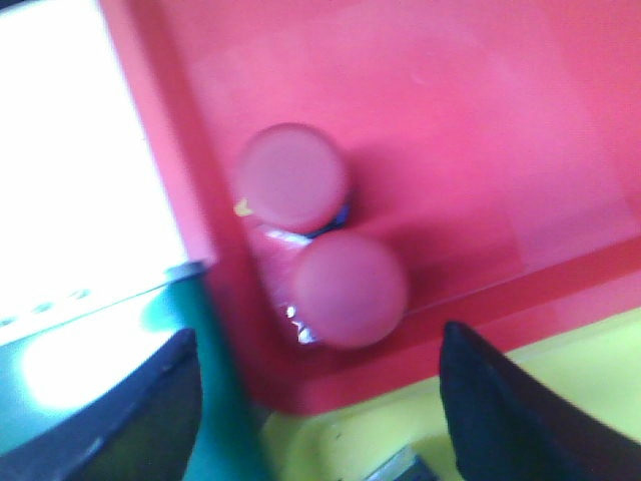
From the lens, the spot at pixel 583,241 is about 8.8 inches away.
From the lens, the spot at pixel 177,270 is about 6.4 inches away.
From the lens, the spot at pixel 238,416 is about 6.4 inches away.
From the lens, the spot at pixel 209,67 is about 9.1 inches away.
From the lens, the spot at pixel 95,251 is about 9.0 inches away.
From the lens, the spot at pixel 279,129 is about 5.9 inches away.
